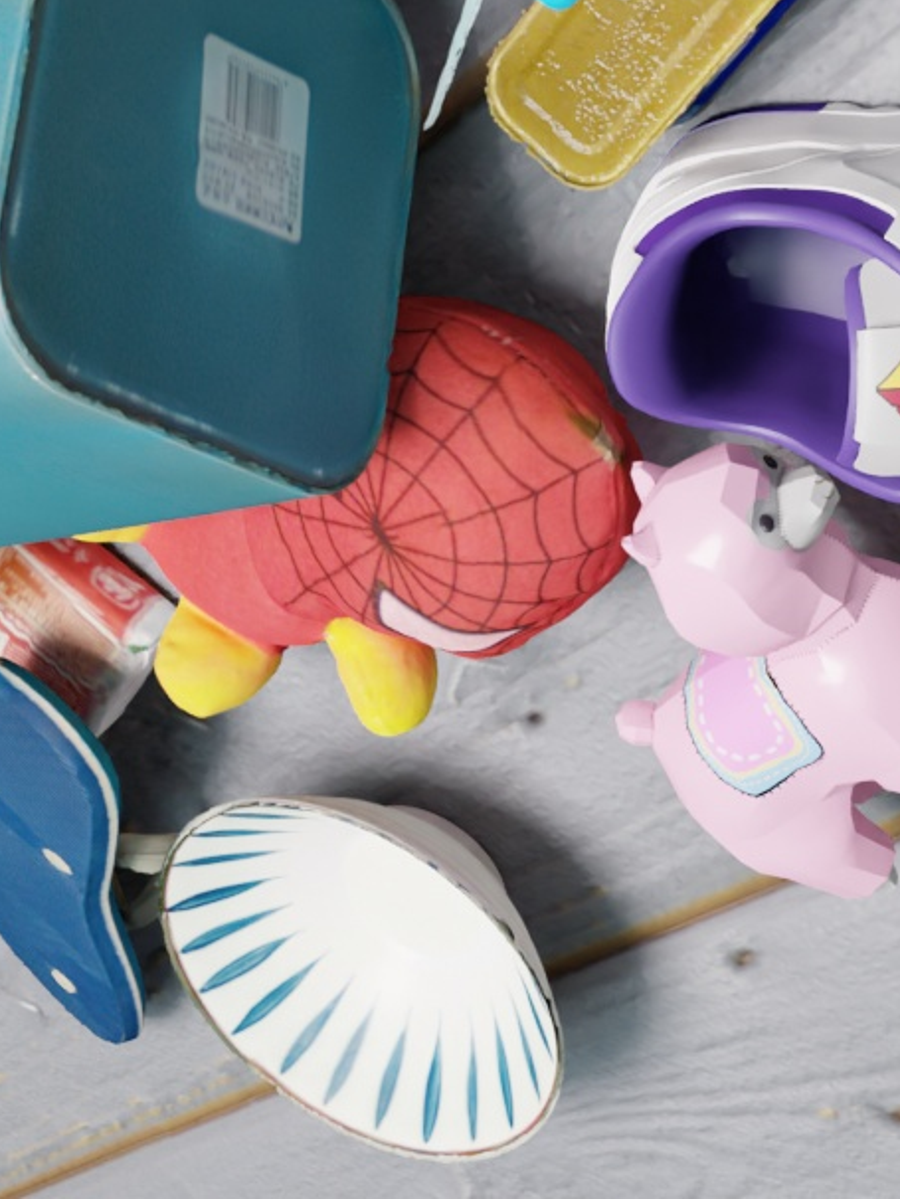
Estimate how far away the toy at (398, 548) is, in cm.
60.1
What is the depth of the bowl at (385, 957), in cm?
72.4
